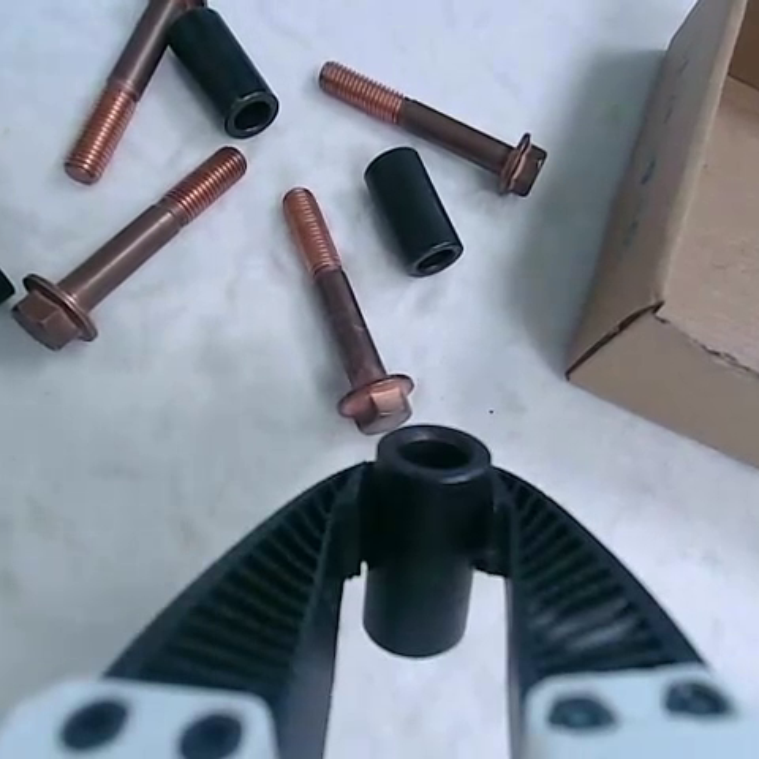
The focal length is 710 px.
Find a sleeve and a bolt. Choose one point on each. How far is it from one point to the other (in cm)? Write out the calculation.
Sleeve: at (415, 209), depth ≈ 20.3 cm
Bolt: at (345, 310), depth ≈ 19.4 cm
Gap in the image plane ≈ 3.5 cm
Depth gap = 20.3 − 19.4 = 0.9 cm
Distance = √(gap in the image plane² + depth gap²) = √(3.5² + 0.9²) = 3.6 cm
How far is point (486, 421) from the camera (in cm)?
20.1
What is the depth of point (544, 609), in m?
0.09
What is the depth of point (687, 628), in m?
0.20
